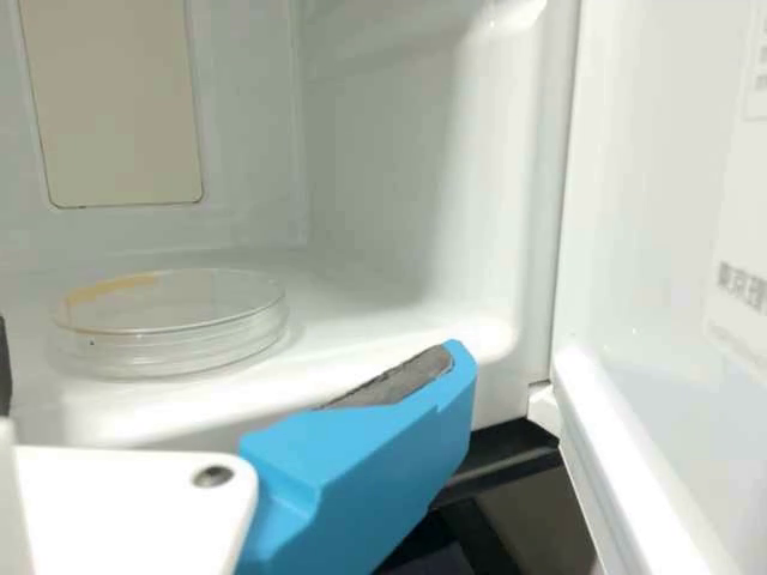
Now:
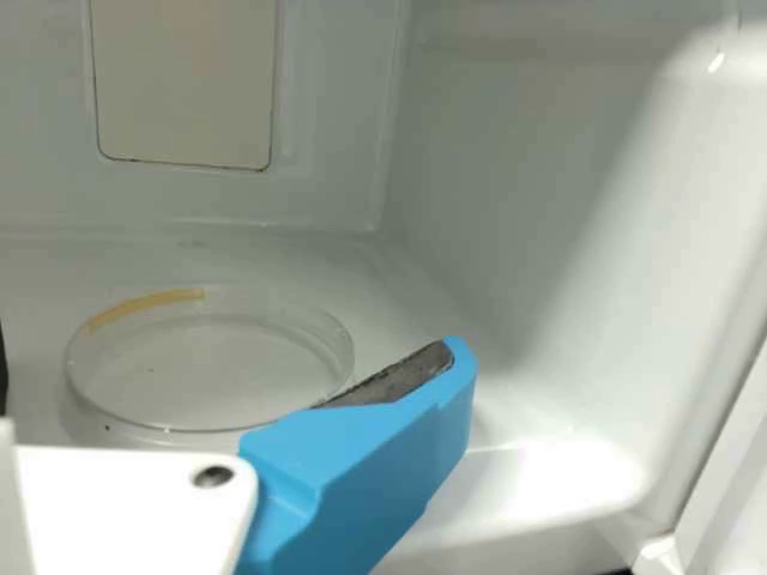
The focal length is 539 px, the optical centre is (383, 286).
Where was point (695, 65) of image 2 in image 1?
[477, 35]
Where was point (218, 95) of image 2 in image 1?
[150, 142]
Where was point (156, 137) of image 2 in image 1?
[101, 185]
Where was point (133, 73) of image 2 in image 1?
[74, 134]
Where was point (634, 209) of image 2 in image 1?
[465, 143]
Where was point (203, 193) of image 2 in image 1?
[148, 228]
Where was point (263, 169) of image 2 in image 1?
[199, 200]
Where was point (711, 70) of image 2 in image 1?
[486, 35]
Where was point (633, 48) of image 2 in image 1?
[442, 35]
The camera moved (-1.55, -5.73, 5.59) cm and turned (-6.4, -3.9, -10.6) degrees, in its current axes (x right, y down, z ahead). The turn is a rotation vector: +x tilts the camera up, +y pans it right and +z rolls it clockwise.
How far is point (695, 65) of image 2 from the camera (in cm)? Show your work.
In image 1: (477, 35)
Lens distortion: small
Corrected for the turn = (477, 35) rotated by (6.4, 3.9, 10.6) degrees = (576, -20)
Parallax in x = 576 − 695 = -119 px
Pixels from centre = 576 − 383 = 193 px
Depth = (focal length × move right − pixels from centre × move ahead) / parallax = (539 × (-1.55) − 193 × 5.59) / (-119) = (-835.45 − 1078.87) / (-119) = -1914.32 / (-119) = 16.1 cm
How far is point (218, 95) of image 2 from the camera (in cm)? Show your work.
In image 1: (150, 142)
Lens distortion: small
Corrected for the turn = (150, 142) rotated by (6.4, 3.9, 10.6) degrees = (220, 42)
Parallax in y = 42 − 95 = -53 px
Pixels from centre = 42 − 286 = -244 px
Depth = (focal length × move down − pixels from centre × move ahead) / parallax = (539 × (-5.73) − (-244) × 5.59) / (-53) = (-3088.47 − (-1363.96)) / (-53) = -1724.51 / (-53) = 32.5 cm
